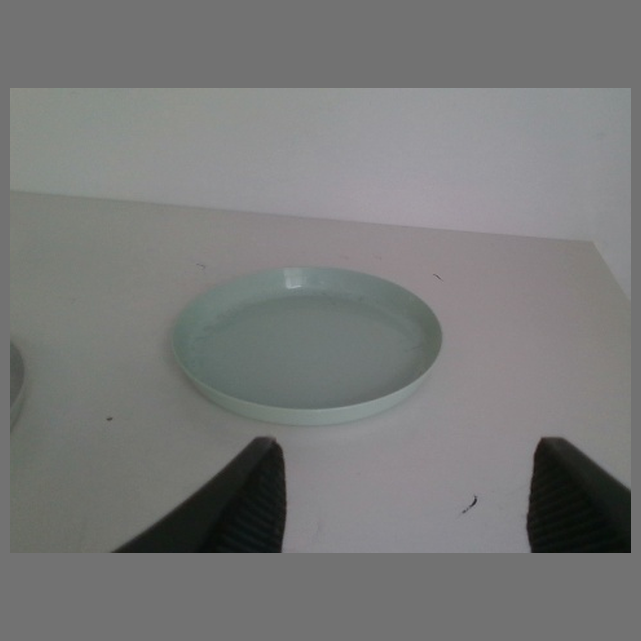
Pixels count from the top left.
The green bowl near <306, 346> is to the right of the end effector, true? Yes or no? no
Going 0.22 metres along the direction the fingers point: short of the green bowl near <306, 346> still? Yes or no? yes
